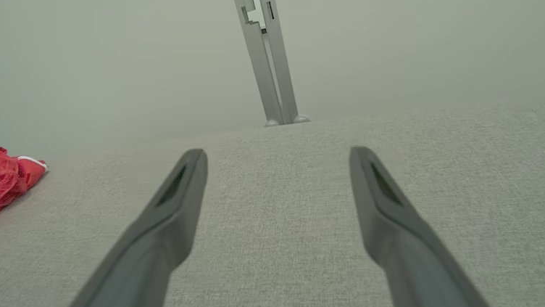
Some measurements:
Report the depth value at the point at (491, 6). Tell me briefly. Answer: The camera is separated from the point at (491, 6) by 63.9 cm.
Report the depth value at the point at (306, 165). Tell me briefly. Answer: The camera is separated from the point at (306, 165) by 39.7 cm.
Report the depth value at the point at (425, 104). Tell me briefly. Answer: The camera is separated from the point at (425, 104) by 75.3 cm.
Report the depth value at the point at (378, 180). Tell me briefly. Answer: The camera is separated from the point at (378, 180) by 9.7 cm.
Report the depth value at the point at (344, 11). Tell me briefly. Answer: The camera is separated from the point at (344, 11) by 68.9 cm.
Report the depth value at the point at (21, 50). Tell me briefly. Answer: The camera is separated from the point at (21, 50) by 86.0 cm.
